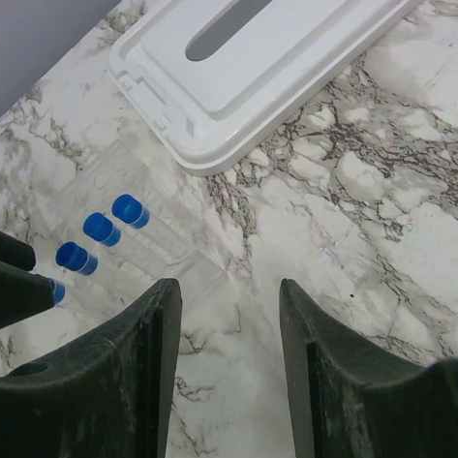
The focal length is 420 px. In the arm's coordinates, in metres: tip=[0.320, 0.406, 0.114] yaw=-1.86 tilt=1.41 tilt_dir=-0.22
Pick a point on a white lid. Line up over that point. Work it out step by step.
White lid: pixel (214, 102)
Spot straight below the gripper: (303, 352)
Offset right in the picture ≈ -0.048 m
Offset up in the picture ≈ 0.184 m
Picture right, in the arm's axes = (cos(yaw), sin(yaw)) = (cos(-1.86), sin(-1.86)) = (-0.285, -0.958)
Picture up, in the arm's axes = (-sin(yaw), cos(yaw)) = (0.958, -0.285)
Move = offset right × picture right + offset up × picture up = -0.048 × (-0.285, -0.958) + 0.184 × (0.958, -0.285) = (0.190, -0.006) m
Goal = tip + move = (0.320, 0.406) + (0.190, -0.006) = (0.510, 0.400) m
Length of the move = √(0.190² + (-0.006)²) = 0.190 m
Lined up before moving (within 0.02 m)? 0.190 ≥ 0.02, so no
